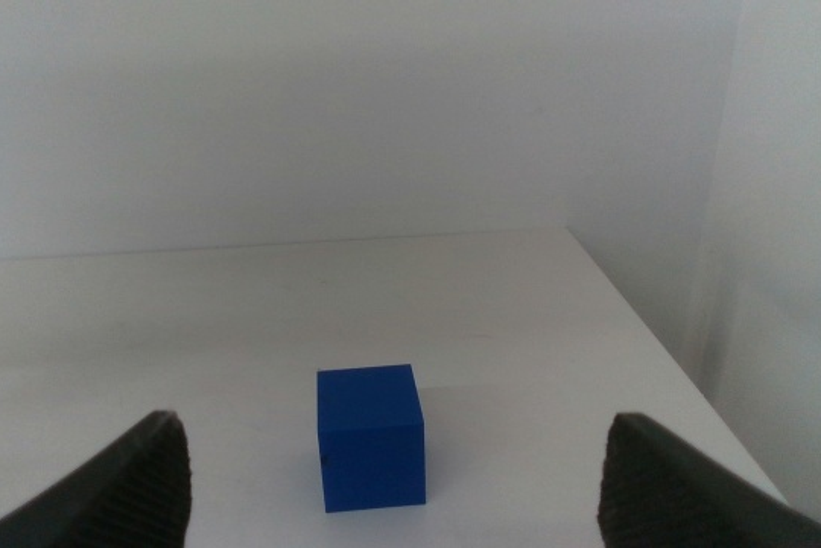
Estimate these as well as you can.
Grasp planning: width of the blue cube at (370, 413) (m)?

roughly 0.047 m

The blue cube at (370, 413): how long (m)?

roughly 0.067 m

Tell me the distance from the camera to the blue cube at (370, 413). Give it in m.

roughly 0.323 m

